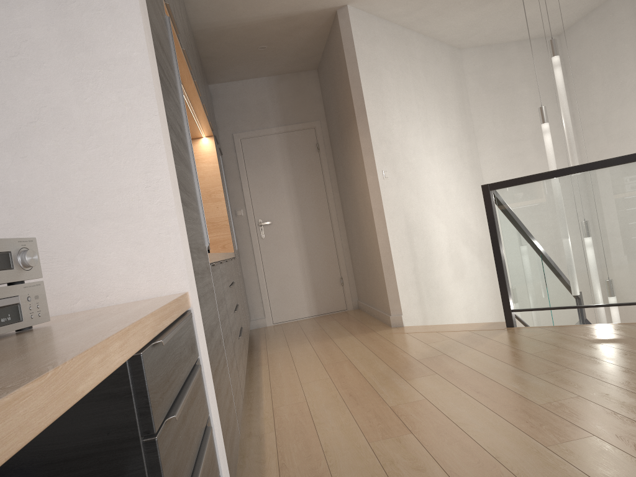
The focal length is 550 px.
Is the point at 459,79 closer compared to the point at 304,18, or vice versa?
the point at 304,18

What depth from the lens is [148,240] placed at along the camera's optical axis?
56.1 inches

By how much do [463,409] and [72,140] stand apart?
1851 mm

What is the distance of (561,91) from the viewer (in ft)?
14.5

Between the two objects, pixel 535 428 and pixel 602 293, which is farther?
pixel 602 293

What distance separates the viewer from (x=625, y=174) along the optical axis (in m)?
3.29

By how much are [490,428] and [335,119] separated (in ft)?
13.2

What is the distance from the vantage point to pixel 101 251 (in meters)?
1.41

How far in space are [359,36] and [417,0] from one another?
0.62m

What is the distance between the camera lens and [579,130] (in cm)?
640

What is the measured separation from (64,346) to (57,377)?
17 cm

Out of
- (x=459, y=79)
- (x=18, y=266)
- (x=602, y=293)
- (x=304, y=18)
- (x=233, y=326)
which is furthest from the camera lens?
(x=459, y=79)

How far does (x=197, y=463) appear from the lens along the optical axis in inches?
43.5

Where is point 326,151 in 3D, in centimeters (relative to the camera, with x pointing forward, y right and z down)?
(612, 9, -97)

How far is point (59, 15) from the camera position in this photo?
1.41 metres

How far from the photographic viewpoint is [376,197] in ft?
15.0

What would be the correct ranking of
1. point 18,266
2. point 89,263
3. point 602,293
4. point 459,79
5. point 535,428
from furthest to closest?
point 459,79 > point 602,293 > point 535,428 > point 89,263 > point 18,266

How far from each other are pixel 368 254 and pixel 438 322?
2.87ft

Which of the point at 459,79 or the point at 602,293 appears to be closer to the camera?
the point at 602,293

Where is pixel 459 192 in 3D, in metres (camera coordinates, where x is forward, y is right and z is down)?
(5.76, 1.48, -0.48)

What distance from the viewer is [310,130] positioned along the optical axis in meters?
6.10

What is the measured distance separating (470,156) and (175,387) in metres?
5.58

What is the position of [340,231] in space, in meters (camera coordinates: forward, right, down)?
(6.11, 0.25, -0.08)
